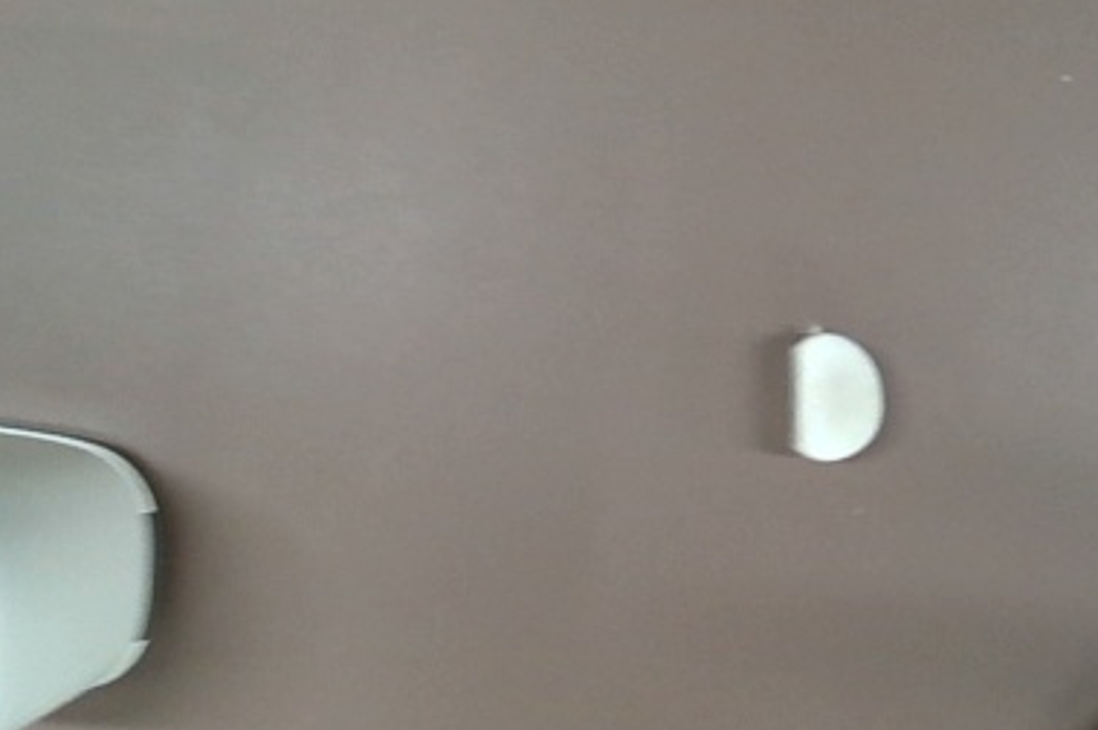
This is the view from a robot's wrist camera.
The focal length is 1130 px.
How far from the camera would you say the bun is?
22.1in

Edge to edge, how wide is the bun?
1.9in

